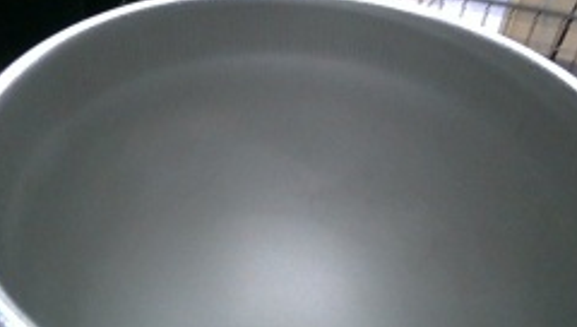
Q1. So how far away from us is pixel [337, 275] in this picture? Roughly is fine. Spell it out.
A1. Fourteen centimetres.

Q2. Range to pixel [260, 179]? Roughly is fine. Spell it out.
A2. Fourteen centimetres.

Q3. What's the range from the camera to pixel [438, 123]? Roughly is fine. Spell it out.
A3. Twelve centimetres.

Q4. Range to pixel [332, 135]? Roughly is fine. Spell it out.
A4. Thirteen centimetres.

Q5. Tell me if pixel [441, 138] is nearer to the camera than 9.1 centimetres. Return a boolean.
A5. False

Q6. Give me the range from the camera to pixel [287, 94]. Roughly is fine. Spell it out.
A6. Thirteen centimetres.

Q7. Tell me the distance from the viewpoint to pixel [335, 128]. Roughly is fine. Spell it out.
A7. Thirteen centimetres.

